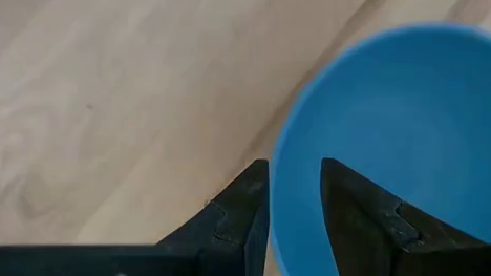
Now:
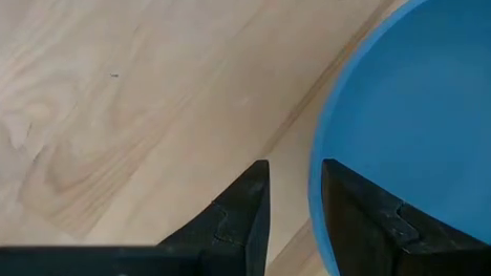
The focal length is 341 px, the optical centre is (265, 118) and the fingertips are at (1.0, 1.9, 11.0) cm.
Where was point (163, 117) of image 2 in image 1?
[133, 146]
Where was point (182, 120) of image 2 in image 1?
[150, 149]
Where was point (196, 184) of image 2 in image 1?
[164, 209]
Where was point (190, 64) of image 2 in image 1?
[159, 97]
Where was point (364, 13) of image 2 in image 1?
[315, 54]
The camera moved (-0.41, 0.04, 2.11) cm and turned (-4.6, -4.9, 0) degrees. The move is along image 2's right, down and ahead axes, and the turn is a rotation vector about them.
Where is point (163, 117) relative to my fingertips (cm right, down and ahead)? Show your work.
In image 1: (133, 146)
Lens distortion: small
Corrected for the turn = (133, 146) rotated by (4.6, 4.9, 0) degrees = (166, 118)
Disparity in x = 166 - 163 = 3 px, too small to triangulate
Estimated depth: about 17.9 cm
Right of the camera = (x - centre x) * depth / focal length = (163 - 265) * 17.9 / 341 = -5.4 cm
Down from the camera = (y - centre y) * depth / focal length = (117 - 118) * 17.9 / 341 = -0.1 cm
From the fingertips = (right, down, depth) - fingertips = (-5.4, -0.1, 17.9) - (1.0, 1.9, 11.0) = (-6.4, -2.0, 6.9) cm
Between the fingers? no
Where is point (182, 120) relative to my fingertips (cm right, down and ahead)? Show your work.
In image 1: (150, 149)
Lens distortion: small
Corrected for the turn = (150, 149) rotated by (4.6, 4.9, 0) degrees = (182, 121)
Disparity in y = 121 - 120 = 1 px, too small to triangulate
Estimated depth: about 18.0 cm
Right of the camera = (x - centre x) * depth / focal length = (182 - 265) * 18.0 / 341 = -4.4 cm
Down from the camera = (y - centre y) * depth / focal length = (120 - 118) * 18.0 / 341 = 0.1 cm
From the fingertips = (right, down, depth) - fingertips = (-4.4, 0.1, 18.0) - (1.0, 1.9, 11.0) = (-5.4, -1.8, 7.0) cm
Between the fingers? no
